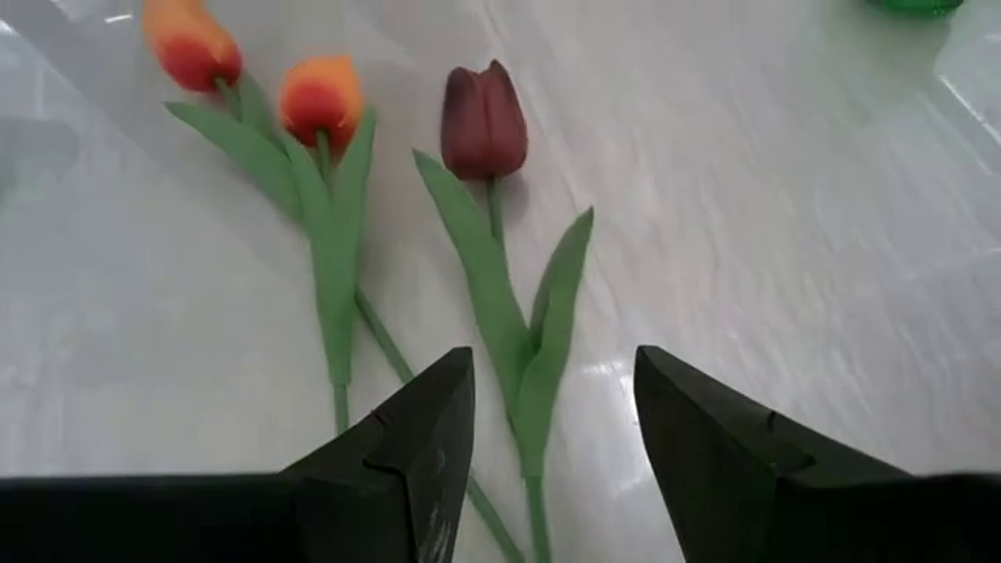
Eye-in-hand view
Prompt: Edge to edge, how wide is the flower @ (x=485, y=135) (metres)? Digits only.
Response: 0.032

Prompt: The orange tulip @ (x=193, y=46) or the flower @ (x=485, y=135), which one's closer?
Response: flower

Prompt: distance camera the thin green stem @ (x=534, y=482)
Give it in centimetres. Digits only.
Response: 17.2

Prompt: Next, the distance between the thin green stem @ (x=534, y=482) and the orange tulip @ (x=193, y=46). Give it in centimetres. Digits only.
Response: 24.1

